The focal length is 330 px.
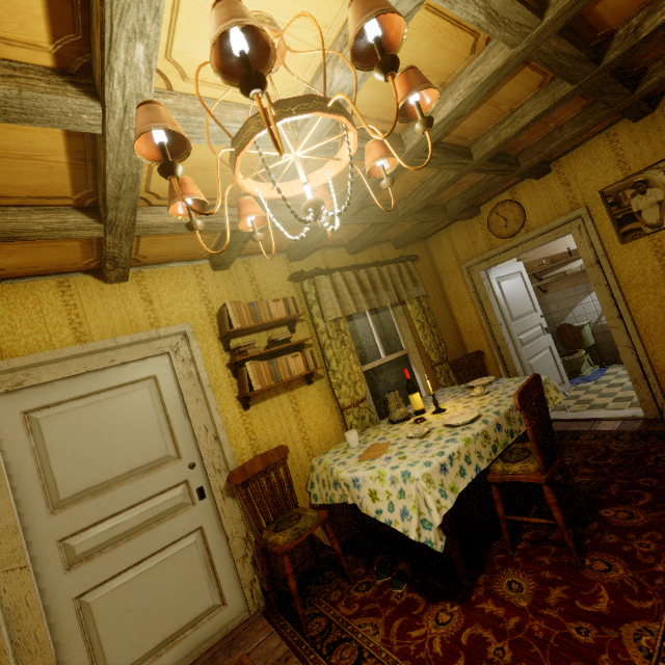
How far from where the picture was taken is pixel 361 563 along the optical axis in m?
2.73

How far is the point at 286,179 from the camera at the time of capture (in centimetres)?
202

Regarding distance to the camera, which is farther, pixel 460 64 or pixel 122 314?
pixel 122 314

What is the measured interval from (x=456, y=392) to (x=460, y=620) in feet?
6.86

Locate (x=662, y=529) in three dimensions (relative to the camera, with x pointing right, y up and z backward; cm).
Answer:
(205, -123, -207)

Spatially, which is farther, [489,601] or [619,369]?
[619,369]

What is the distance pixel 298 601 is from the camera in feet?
7.34

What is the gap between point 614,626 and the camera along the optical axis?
1.62 meters

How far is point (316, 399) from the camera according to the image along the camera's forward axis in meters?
3.35

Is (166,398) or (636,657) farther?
(166,398)

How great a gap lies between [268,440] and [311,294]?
4.83ft

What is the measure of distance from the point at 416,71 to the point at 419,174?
1.86m

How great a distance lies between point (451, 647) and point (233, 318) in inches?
101

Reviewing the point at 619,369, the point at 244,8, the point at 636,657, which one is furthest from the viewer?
the point at 619,369

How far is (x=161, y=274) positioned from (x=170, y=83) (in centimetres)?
179

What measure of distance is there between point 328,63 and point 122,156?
0.97 m

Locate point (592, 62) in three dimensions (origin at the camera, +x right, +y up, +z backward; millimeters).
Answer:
(1514, 1569, -1935)

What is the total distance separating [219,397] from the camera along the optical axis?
2.85m

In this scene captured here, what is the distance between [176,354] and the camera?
2.74 m

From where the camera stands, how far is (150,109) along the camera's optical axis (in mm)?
911

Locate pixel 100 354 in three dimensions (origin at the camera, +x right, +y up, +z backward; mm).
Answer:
(-1716, -165, -2457)

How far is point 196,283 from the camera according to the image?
2.98m

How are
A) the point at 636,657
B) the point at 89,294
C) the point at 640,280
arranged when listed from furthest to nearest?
the point at 640,280
the point at 89,294
the point at 636,657
